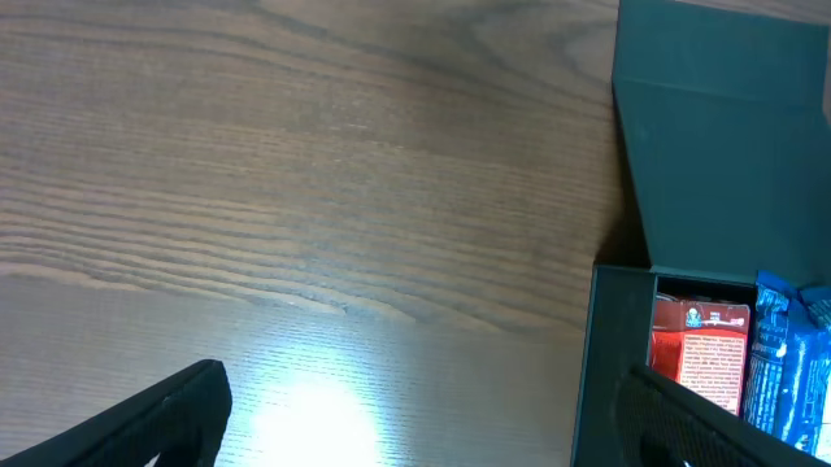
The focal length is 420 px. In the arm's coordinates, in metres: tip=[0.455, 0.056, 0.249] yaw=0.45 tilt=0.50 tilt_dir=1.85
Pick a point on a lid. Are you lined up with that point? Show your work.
Lid: at (719, 77)
Where the gripper would land: (388, 286)
Gap right in the image ≈ 0.294 m
Gap up in the image ≈ 0.188 m
Image right, in the arm's axes = (cos(yaw), sin(yaw)) = (cos(0.45), sin(0.45)) = (0.900, 0.435)
Image up, in the arm's axes = (-sin(yaw), cos(yaw)) = (-0.435, 0.900)
Move = gap right × image right + gap up × image up = 0.294 × (0.900, 0.435) + 0.188 × (-0.435, 0.900) = (0.183, 0.297) m
Goal = tip + move = (0.455, 0.056) + (0.183, 0.297) = (0.638, 0.353) m
Length of the move = √(0.183² + 0.297²) = 0.349 m
Lined up (within 0.02 m)? 0.349 ≥ 0.02, so no
